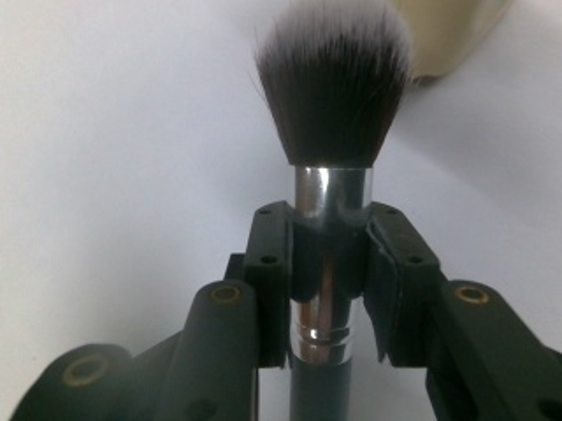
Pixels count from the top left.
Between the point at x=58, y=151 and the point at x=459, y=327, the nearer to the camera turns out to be the point at x=459, y=327.
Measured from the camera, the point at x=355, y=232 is 8 cm away.
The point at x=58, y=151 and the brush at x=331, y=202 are 16 cm apart.
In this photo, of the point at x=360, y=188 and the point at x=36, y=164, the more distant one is the point at x=36, y=164.
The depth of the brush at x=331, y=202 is 8 cm.
